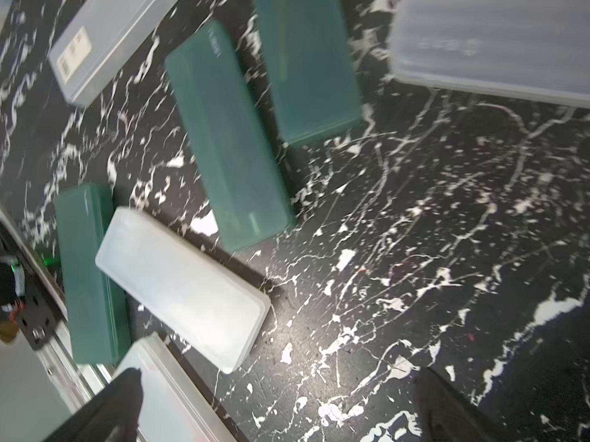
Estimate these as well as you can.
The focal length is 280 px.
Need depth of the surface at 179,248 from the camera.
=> Approximately 0.272 m
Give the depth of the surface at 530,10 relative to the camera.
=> Approximately 0.193 m
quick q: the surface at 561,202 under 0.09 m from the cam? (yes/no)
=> No
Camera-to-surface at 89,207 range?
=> Approximately 0.303 m
